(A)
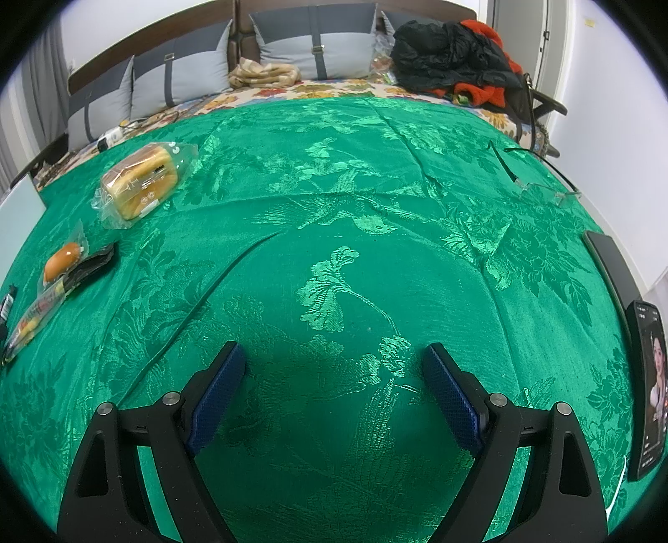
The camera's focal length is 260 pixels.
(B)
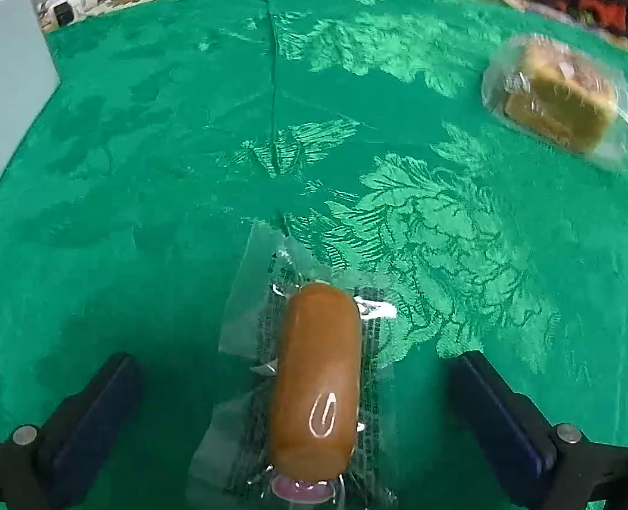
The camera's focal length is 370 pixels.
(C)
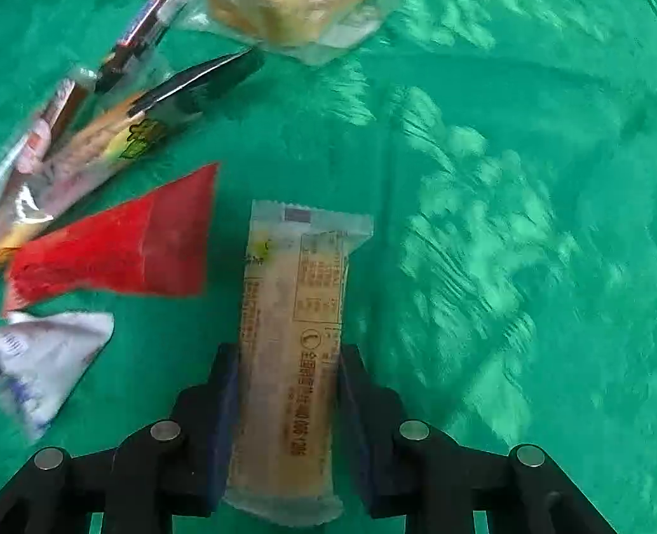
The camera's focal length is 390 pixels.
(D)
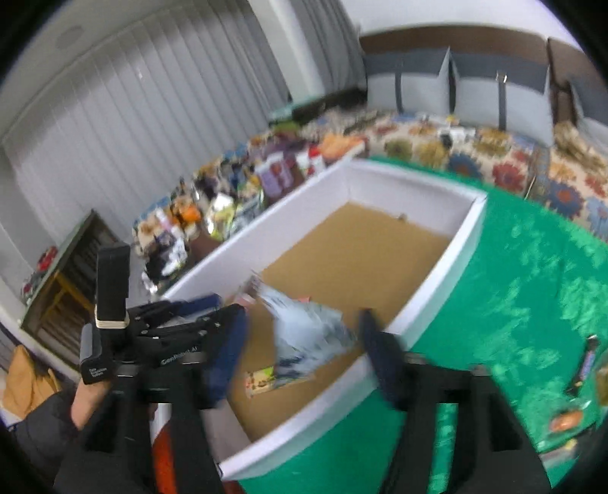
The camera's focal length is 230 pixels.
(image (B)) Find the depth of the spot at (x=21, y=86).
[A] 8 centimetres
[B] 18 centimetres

[B] 18 centimetres

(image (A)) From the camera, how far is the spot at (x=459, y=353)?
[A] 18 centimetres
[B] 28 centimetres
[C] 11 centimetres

[C] 11 centimetres

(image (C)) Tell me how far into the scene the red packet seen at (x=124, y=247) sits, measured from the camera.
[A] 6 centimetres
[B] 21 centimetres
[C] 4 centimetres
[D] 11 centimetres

[D] 11 centimetres

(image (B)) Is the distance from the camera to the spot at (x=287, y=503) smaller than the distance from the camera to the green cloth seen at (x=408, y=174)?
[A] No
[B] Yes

[B] Yes

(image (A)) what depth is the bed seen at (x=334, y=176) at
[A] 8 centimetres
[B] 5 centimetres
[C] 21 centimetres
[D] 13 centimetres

[C] 21 centimetres

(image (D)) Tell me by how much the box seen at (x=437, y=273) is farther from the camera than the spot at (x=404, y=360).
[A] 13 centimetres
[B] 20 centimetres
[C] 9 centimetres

[A] 13 centimetres

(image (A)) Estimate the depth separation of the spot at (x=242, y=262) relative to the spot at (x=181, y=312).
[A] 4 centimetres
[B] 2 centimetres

[B] 2 centimetres

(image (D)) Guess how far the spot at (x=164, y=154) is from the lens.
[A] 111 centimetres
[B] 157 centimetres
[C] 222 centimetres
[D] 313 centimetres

[C] 222 centimetres

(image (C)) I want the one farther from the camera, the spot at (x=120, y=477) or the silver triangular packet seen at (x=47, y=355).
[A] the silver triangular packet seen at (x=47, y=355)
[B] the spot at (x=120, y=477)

[A] the silver triangular packet seen at (x=47, y=355)

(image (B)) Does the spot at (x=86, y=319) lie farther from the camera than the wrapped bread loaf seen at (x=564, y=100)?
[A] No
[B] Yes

[A] No

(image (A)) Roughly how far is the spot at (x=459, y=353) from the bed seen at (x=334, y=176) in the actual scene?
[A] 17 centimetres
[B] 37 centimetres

[A] 17 centimetres

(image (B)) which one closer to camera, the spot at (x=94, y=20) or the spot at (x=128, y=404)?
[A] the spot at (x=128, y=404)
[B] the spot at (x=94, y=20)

[A] the spot at (x=128, y=404)

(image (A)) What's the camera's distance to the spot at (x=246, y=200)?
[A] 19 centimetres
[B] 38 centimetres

[A] 19 centimetres

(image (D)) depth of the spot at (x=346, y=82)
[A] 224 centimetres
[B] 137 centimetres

[B] 137 centimetres

